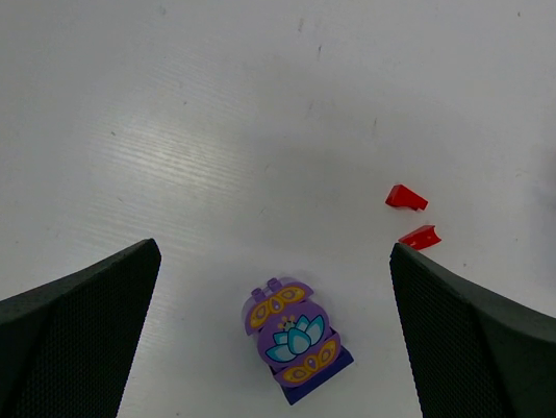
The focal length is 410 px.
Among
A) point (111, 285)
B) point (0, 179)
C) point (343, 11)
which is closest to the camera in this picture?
point (111, 285)

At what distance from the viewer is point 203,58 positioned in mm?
355

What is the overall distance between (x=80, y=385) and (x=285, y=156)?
28.6 centimetres

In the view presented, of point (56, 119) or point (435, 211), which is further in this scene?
point (435, 211)

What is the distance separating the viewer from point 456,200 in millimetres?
393

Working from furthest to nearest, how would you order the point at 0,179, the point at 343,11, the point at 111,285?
the point at 343,11 → the point at 0,179 → the point at 111,285

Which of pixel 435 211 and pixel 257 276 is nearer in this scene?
pixel 257 276

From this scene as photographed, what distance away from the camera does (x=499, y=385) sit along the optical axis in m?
0.072

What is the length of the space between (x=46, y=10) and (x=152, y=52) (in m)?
0.090

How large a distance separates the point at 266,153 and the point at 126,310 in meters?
0.254

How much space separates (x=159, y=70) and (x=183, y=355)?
24.4cm

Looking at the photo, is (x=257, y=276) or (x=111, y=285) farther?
(x=257, y=276)

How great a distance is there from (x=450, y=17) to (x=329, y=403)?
1.276ft

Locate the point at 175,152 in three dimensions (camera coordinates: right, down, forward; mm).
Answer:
(-88, -48, 350)

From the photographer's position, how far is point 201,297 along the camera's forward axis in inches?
13.81

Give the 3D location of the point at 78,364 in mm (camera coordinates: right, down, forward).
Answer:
(-47, 37, 98)

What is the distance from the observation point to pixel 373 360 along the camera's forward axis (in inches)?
14.76

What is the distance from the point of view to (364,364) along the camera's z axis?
373mm

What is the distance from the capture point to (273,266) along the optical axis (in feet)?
1.186

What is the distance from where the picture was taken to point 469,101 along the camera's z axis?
1.304ft

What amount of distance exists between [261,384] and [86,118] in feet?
0.886

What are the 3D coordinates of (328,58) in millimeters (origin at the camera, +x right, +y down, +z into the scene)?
(47, -139, 374)

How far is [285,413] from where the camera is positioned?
1.182 ft
